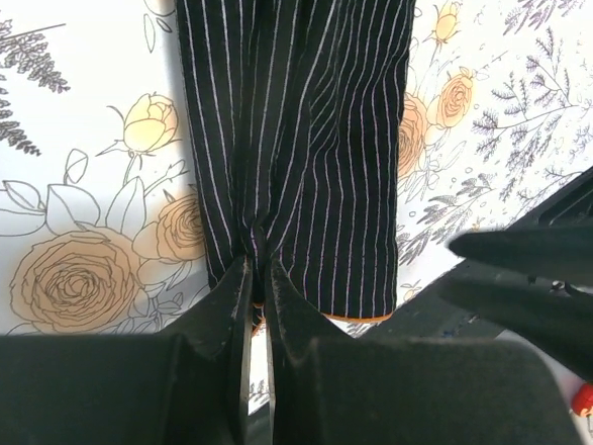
Which half of the picture would contain the part of the fern-print table cover @ [71, 167], left or right, after a flip that keeps the top and bottom edges where they are?
Right

Were the fern-print table cover @ [71, 167] exchanged with an item placed at the very middle of the picture, in which direction, right or left, would the item be carried?
Left

